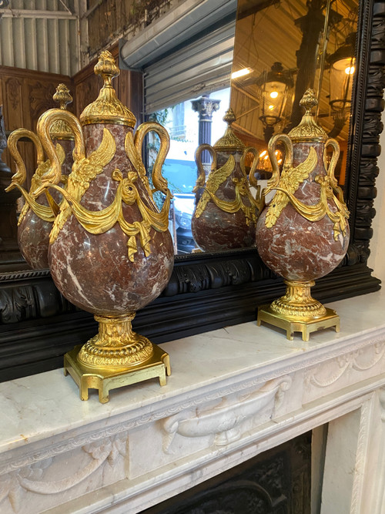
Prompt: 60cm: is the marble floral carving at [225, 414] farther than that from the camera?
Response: yep

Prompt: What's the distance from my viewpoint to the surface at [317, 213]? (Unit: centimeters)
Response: 102.5cm

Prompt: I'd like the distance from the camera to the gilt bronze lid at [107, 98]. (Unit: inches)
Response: 32.2in

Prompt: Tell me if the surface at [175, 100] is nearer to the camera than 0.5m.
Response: nope

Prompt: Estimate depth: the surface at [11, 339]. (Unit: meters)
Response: 0.904m

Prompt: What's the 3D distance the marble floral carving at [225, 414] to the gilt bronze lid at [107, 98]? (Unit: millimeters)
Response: 578mm

